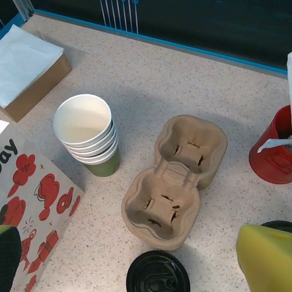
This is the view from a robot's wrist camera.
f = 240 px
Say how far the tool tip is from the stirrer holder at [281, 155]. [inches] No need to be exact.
About 14 in.

